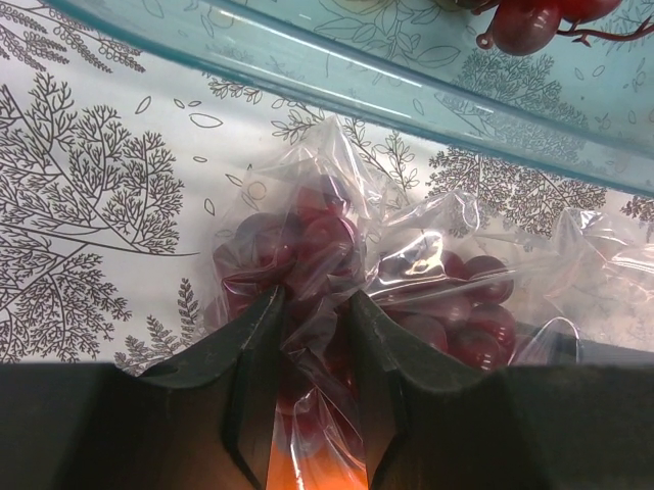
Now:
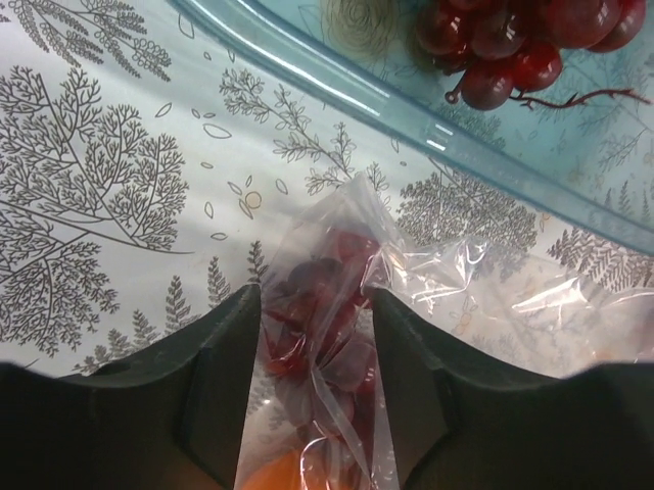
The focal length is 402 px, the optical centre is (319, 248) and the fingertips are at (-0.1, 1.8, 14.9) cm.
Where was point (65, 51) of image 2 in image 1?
[27, 55]
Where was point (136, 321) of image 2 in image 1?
[151, 326]
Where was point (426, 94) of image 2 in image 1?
[453, 41]
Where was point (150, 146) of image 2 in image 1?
[135, 146]
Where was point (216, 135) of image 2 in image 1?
[205, 124]
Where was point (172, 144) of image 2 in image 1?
[158, 141]
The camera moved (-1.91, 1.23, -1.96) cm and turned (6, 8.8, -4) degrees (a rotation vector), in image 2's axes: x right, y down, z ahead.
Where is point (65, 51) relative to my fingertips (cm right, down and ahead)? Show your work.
Same point in image 1: (27, 55)
Lens distortion: small
Corrected for the turn = (27, 55) rotated by (-6, -8.8, 4) degrees = (-46, 60)
Shift in x = -46 - 65 = -111 px
Pixels from centre = -46 - 319 = -365 px
Depth = (focal length * move right - pixels from centre * move ahead) / shift = (402 * (-1.91) - (-365) * (-1.96)) / (-111) = (-767.82 - 715.4) / (-111) = -1483.22 / (-111) = 13.4 cm
Right of the camera = (x - centre x) * depth / focal length = (65 - 319) * 13.4 / 402 = -8.5 cm
Down from the camera = (y - centre y) * depth / focal length = (51 - 248) * 13.4 / 402 = -6.6 cm
From the fingertips = (right, down, depth) - fingertips = (-8.5, -6.6, 13.4) - (-0.1, 1.8, 14.9) = (-8.4, -8.4, -1.5) cm
Between the fingers? no
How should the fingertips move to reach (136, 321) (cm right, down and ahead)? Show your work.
Same point in image 1: (151, 326)
Lens distortion: small
Corrected for the turn = (151, 326) rotated by (-6, -8.8, 4) degrees = (60, 364)
Shift in x = 60 - 136 = -76 px
Pixels from centre = 60 - 319 = -259 px
Depth = (focal length * move right - pixels from centre * move ahead) / shift = (402 * (-1.91) - (-259) * (-1.96)) / (-76) = (-767.82 - 507.64) / (-76) = -1275.46 / (-76) = 16.8 cm
Right of the camera = (x - centre x) * depth / focal length = (136 - 319) * 16.8 / 402 = -7.6 cm
Down from the camera = (y - centre y) * depth / focal length = (321 - 248) * 16.8 / 402 = 3.1 cm
From the fingertips = (right, down, depth) - fingertips = (-7.6, 3.1, 16.8) - (-0.1, 1.8, 14.9) = (-7.5, 1.3, 1.9) cm
Between the fingers? no
